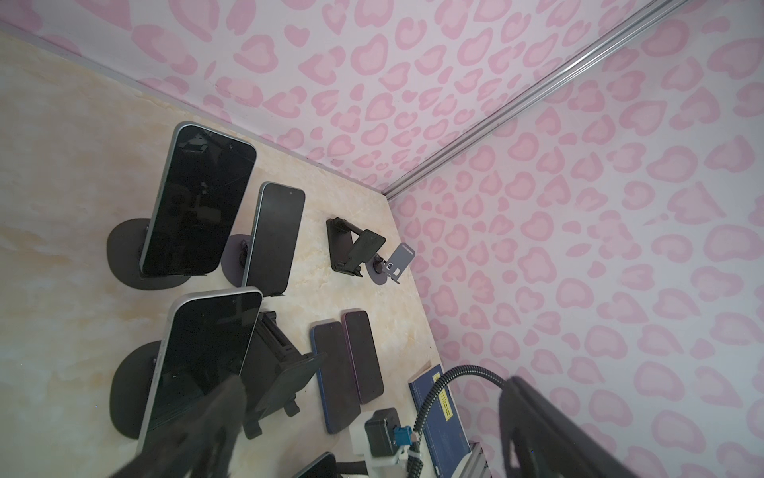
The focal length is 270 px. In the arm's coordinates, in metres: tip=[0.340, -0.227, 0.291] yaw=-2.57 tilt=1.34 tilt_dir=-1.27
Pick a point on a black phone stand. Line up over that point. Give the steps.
Black phone stand: at (125, 239)
Spot straight below the gripper: (117, 460)
Error right in the image ~ -0.088 m, after correcting for the viewing angle (in raw pixels, the point is right of the landing spot)
Error up in the image ~ 0.174 m
Image right, in the arm's axes = (cos(yaw), sin(yaw)) = (cos(-2.57), sin(-2.57)) = (-0.841, -0.541)
Image up, in the arm's axes = (-sin(yaw), cos(yaw)) = (0.541, -0.841)
Move = error right * image right + error up * image up = -0.088 * (-0.841, -0.541) + 0.174 * (0.541, -0.841) = (0.168, -0.099) m
New position = tip + move = (0.340, -0.227) + (0.168, -0.099) = (0.508, -0.326) m
Length of the move = sqrt(0.168**2 + (-0.099)**2) = 0.195 m
Lined up before moving (within 0.02 m)? 0.195 >= 0.02, so no
